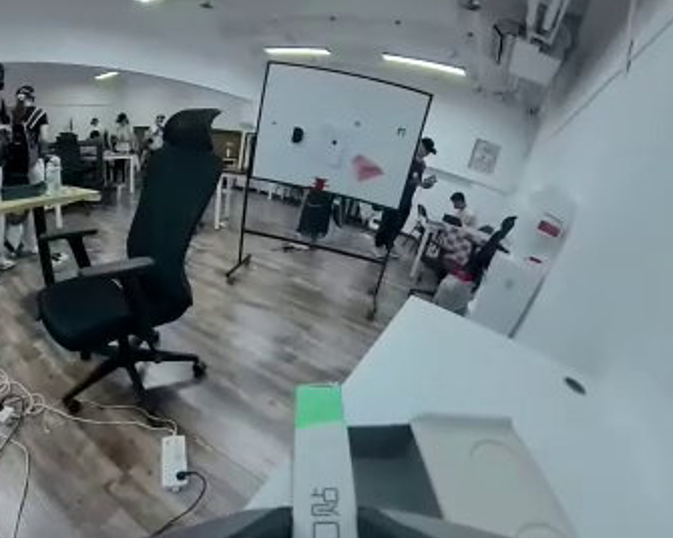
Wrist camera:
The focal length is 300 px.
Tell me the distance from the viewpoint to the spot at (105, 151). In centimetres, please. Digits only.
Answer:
450.7
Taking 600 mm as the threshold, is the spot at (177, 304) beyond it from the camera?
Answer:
Yep
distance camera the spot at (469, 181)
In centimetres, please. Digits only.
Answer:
516.4
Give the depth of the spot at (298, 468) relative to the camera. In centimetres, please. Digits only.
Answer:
9.3
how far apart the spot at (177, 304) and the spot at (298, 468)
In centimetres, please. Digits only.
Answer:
116.9
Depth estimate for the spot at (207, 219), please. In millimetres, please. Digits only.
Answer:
4064
